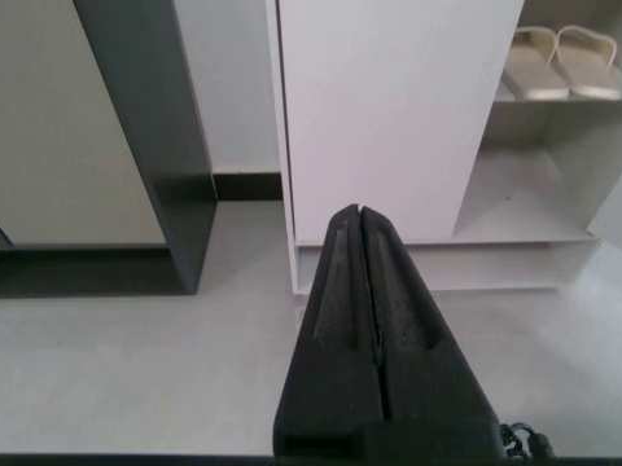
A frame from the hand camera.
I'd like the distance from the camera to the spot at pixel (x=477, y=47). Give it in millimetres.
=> 398
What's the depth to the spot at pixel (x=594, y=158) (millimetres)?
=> 565
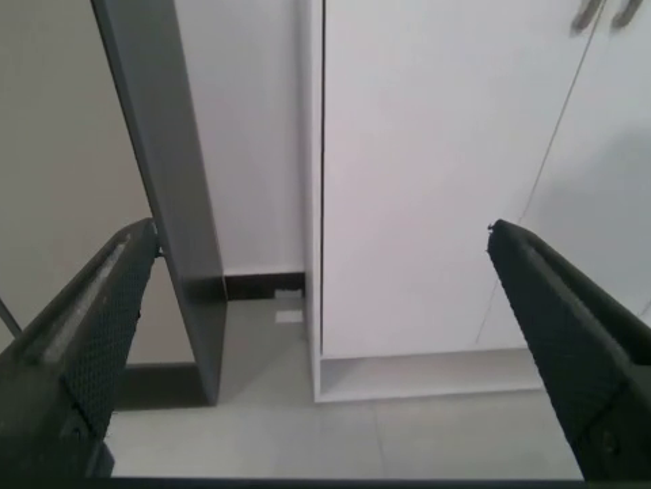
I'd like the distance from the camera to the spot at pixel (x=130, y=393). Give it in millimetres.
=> 663
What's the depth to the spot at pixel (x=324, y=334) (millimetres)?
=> 593
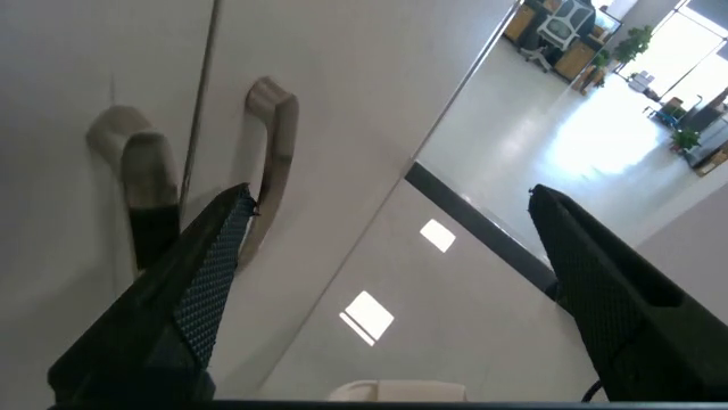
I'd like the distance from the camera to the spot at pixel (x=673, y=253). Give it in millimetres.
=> 1188
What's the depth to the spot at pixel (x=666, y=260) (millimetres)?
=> 1206
